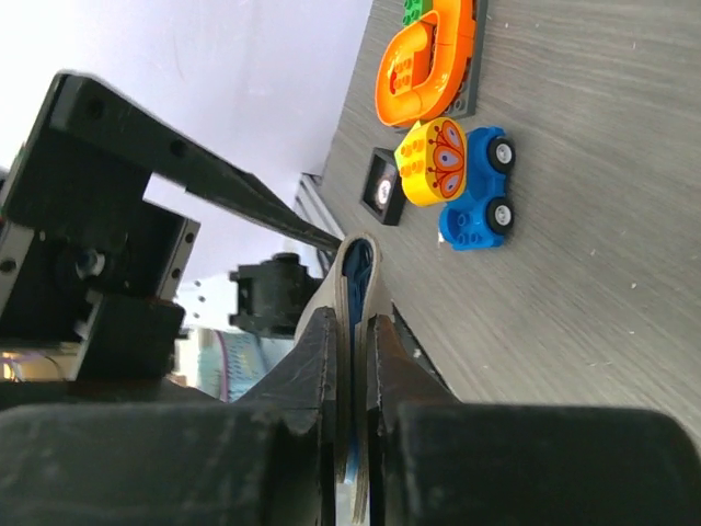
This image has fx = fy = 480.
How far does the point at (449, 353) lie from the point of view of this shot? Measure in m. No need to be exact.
0.42 m
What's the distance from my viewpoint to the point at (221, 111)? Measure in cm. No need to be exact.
71 cm
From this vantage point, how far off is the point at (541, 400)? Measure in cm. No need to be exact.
33 cm
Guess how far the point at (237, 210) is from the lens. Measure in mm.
205 mm
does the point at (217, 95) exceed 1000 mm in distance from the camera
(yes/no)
no
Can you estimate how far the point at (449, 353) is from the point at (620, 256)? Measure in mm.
183 mm
